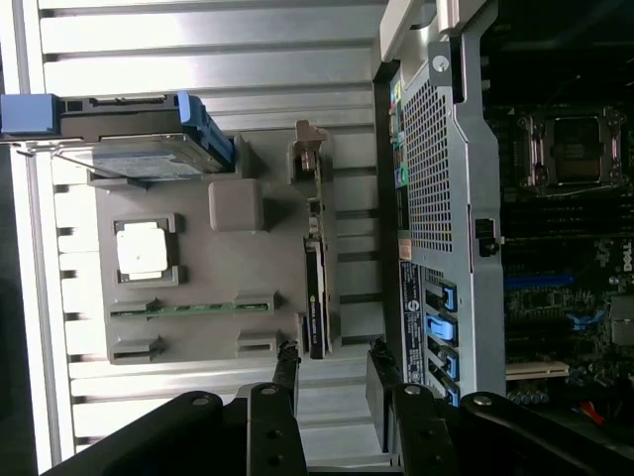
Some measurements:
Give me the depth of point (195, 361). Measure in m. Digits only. 0.362
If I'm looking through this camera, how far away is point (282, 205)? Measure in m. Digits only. 0.361
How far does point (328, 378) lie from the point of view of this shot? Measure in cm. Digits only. 37.1
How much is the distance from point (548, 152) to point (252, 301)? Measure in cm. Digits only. 29.6
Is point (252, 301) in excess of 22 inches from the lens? no
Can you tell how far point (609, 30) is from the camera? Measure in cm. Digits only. 32.1
